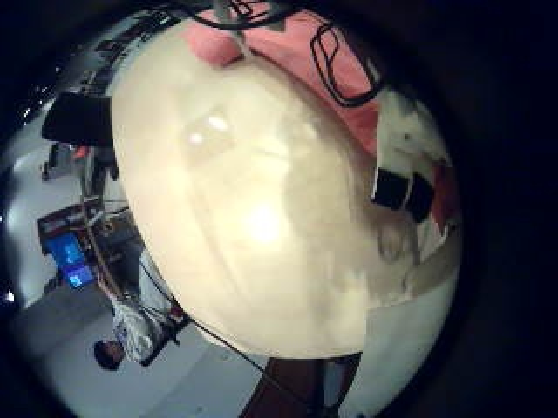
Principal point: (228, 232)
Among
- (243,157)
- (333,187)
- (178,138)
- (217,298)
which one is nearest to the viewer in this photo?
(333,187)

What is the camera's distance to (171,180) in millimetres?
143

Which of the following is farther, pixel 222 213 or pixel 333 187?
pixel 222 213

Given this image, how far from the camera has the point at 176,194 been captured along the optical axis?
145 mm

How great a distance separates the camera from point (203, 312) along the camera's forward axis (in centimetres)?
21.8

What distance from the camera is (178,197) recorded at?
0.146m

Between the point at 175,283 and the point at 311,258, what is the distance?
22.6cm

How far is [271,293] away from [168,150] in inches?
7.91

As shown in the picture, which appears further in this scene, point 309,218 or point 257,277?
point 257,277

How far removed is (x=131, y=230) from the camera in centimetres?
86.3

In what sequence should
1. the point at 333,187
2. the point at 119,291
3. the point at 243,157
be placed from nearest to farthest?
the point at 333,187 → the point at 243,157 → the point at 119,291

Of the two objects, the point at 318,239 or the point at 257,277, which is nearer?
the point at 318,239

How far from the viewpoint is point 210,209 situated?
13.0 cm

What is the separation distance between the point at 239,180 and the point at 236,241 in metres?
0.058

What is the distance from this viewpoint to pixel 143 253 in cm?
70.6

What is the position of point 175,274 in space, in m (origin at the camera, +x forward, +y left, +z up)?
(0.213, 0.093, -0.075)

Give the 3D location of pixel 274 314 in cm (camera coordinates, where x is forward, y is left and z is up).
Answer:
(13.7, -5.7, -10.1)

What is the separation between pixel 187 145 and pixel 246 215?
3.75 inches

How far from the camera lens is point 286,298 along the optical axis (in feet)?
0.399

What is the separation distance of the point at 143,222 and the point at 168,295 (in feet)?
2.480

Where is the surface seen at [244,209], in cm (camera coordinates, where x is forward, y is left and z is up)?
(11.2, -1.5, 1.9)

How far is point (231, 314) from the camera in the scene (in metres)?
0.177

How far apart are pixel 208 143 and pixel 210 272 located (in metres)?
0.147
